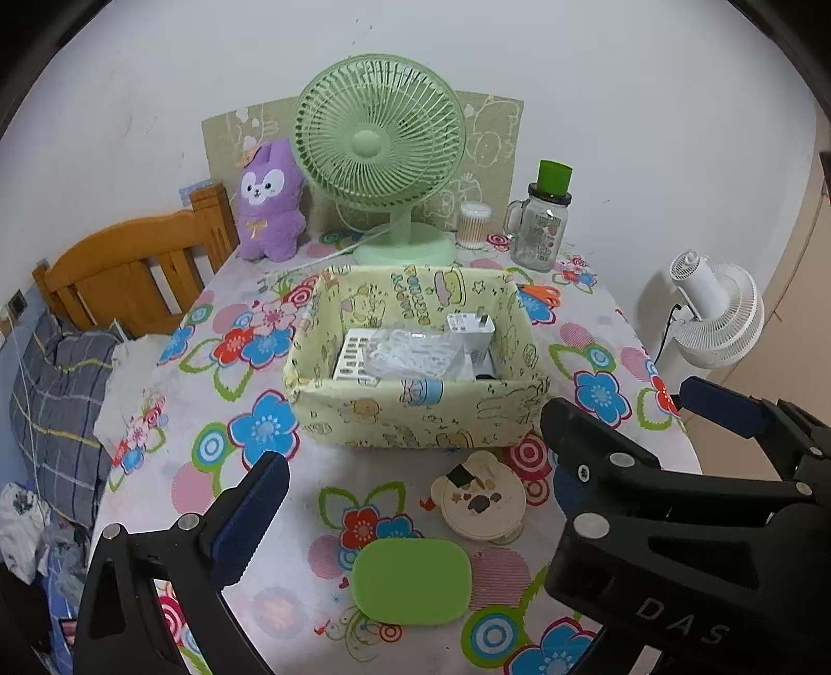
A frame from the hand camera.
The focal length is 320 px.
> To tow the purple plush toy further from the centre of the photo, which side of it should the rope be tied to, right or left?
Left
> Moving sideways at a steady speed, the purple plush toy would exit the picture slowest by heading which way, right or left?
Right
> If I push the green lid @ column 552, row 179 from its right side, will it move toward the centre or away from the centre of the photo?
Toward the centre
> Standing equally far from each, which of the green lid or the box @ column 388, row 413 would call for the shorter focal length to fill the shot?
The box
